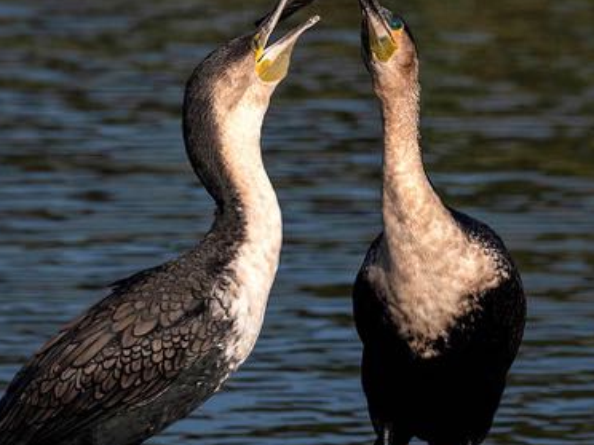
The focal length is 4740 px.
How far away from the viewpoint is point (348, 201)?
3053cm

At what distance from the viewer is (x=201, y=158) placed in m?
14.1

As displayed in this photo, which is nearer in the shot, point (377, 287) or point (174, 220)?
point (377, 287)

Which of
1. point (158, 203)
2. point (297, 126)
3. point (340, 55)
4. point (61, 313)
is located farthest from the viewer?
point (340, 55)

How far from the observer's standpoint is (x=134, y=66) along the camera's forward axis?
132 feet

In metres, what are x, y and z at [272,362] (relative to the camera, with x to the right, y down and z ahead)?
(-0.12, 0.70, 23.59)

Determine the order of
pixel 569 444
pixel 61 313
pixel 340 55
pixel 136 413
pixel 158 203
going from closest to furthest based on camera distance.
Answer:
pixel 136 413 < pixel 569 444 < pixel 61 313 < pixel 158 203 < pixel 340 55

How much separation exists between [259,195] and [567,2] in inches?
1304

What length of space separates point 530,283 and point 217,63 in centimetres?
1263

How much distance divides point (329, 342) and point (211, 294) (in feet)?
35.2

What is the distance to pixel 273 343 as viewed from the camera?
956 inches

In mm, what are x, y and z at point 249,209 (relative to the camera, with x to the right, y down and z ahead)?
(-137, -37, 13821)

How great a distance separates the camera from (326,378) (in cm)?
2305

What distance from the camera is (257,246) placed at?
13750 mm

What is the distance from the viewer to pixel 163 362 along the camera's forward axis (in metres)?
13.6

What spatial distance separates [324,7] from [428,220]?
33521 millimetres

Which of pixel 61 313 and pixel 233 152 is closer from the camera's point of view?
pixel 233 152

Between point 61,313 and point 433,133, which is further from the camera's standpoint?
point 433,133

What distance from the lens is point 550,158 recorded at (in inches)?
1300

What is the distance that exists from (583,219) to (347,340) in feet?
17.7

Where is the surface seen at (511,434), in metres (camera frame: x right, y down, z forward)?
(0.95, 0.94, 21.04)

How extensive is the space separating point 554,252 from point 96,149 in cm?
640

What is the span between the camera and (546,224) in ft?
95.9
